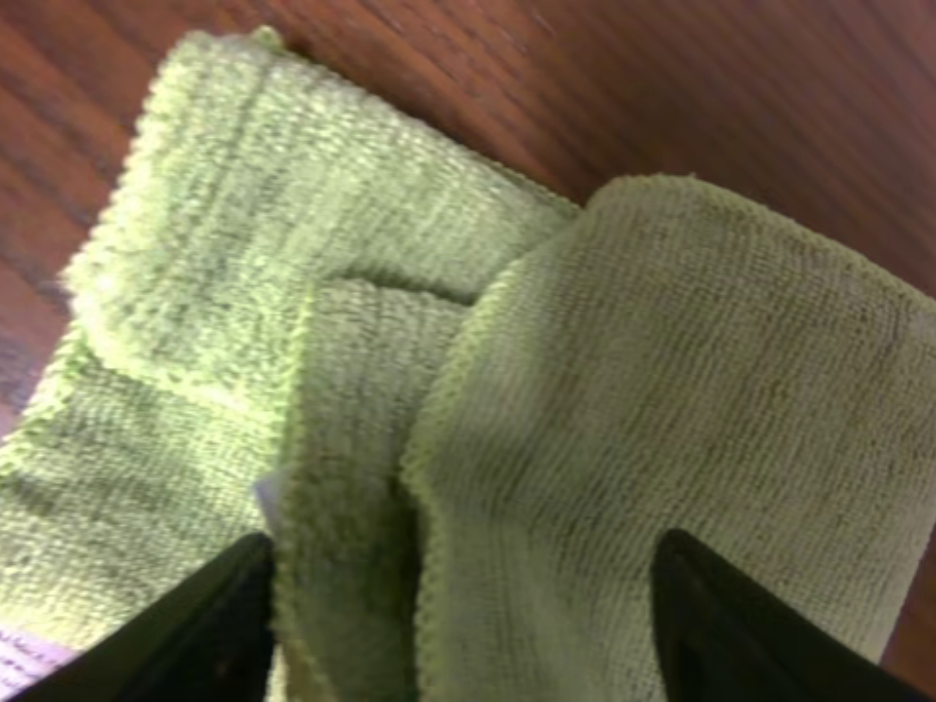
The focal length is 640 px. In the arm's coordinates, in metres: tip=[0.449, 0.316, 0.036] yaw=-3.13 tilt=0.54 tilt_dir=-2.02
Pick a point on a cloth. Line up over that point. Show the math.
Cloth: at (533, 379)
Where the gripper would land: (409, 522)
Offset right in the picture ≈ 0.017 m
Offset up in the picture ≈ 0.030 m
Picture right, in the arm's axes = (cos(yaw), sin(yaw)) = (cos(-3.13), sin(-3.13)) = (-1.000, -0.012)
Picture up, in the arm's axes = (-sin(yaw), cos(yaw)) = (0.012, -1.000)
Move = offset right × picture right + offset up × picture up = 0.017 × (-1.000, -0.012) + 0.030 × (0.012, -1.000) = (-0.017, -0.030) m
New position = tip + move = (0.449, 0.316) + (-0.017, -0.030) = (0.432, 0.286) m
Length of the move = √((-0.017)² + (-0.030)²) = 0.034 m
Lined up already (within 0.02 m)? 0.034 ≥ 0.02, so no
